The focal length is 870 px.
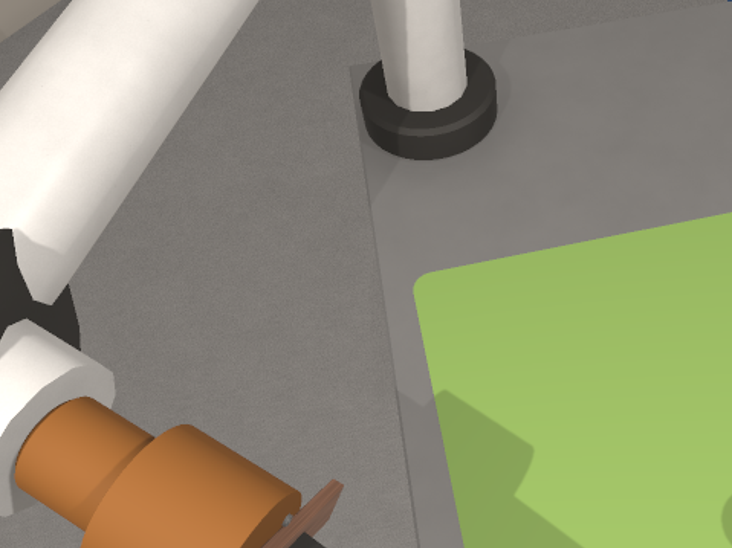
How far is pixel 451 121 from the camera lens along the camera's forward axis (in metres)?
0.689

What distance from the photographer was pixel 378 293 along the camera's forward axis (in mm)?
1699

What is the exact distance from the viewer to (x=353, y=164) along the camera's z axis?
75.74 inches

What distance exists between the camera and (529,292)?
0.620 meters

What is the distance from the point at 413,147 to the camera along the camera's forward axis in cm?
70.2

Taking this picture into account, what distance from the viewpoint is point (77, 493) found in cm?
32.3

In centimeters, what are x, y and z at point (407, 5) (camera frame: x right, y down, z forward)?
(3.0, -19.1, 62.2)

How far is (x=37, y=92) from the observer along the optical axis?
1.247 feet

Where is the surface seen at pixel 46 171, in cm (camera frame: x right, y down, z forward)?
(-12.8, -4.1, 37.0)

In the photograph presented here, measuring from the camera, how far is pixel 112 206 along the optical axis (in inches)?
15.69

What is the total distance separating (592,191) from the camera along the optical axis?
66.8 centimetres
